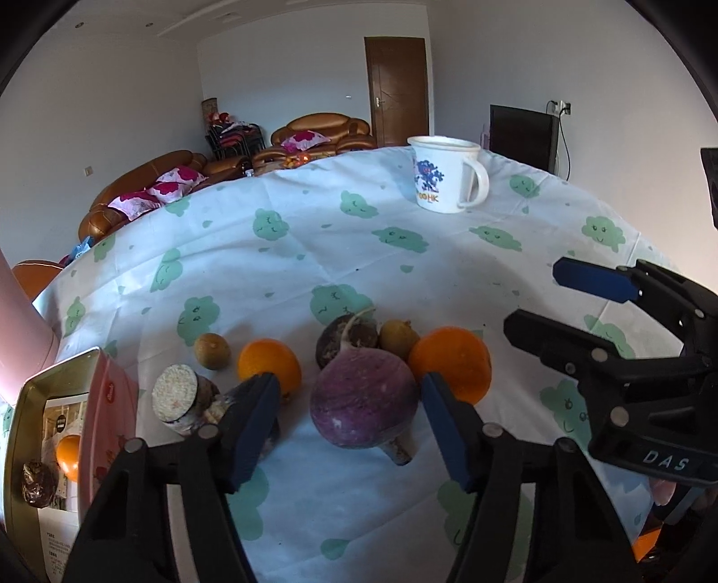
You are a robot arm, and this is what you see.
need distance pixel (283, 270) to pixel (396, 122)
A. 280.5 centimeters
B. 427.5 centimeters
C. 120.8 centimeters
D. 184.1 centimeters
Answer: B
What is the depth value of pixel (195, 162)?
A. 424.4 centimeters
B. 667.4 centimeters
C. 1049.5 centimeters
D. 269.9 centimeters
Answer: D
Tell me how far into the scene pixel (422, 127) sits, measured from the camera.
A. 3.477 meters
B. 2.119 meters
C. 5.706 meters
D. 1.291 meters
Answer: A
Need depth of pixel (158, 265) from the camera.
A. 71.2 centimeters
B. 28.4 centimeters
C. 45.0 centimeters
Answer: B
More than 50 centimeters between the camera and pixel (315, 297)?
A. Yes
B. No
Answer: B
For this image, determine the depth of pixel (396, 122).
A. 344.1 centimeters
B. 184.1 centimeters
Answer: A
